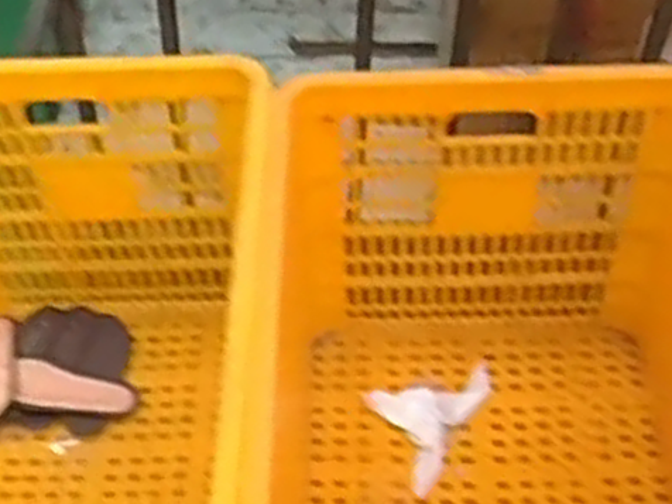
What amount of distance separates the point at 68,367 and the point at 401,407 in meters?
0.382

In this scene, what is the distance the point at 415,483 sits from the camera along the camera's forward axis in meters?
1.133

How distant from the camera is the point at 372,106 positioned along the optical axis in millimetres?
1019

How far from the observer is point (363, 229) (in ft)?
3.786

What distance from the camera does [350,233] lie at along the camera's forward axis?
1.156 m

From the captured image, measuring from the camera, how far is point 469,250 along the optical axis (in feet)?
3.860

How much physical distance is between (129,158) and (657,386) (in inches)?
24.83

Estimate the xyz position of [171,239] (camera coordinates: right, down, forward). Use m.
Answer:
(-0.185, -0.014, 1.207)

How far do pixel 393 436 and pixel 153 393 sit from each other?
28.0cm

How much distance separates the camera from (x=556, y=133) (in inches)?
41.22

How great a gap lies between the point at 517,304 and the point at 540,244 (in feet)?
0.306

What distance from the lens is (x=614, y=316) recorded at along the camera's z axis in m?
1.250

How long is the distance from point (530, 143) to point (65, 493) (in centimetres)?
60.4

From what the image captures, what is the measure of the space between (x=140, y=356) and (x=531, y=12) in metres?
0.671

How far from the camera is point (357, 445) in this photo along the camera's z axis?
3.811 ft

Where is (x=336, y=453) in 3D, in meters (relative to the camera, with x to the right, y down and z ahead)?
(0.001, 0.219, 1.156)

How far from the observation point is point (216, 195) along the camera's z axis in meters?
1.167

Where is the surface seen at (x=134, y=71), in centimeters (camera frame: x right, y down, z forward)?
(-19.4, -17.3, 104.6)
